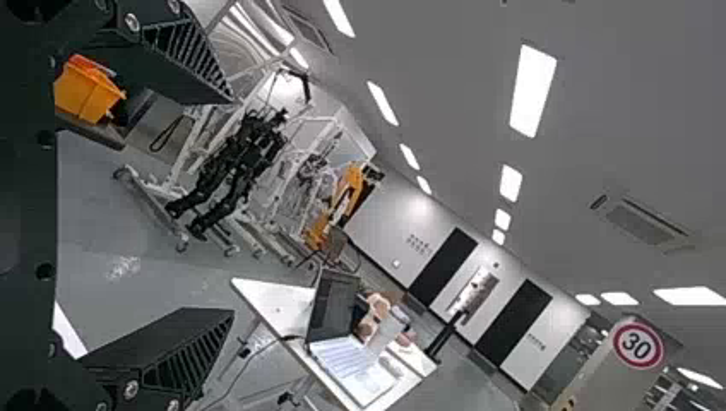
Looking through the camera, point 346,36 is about 4.8 m away.
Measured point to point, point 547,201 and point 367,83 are 3.2 m apart.
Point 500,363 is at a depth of 8.7 m.
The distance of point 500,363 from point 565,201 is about 5.7 m.
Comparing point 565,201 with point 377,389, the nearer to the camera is point 377,389.
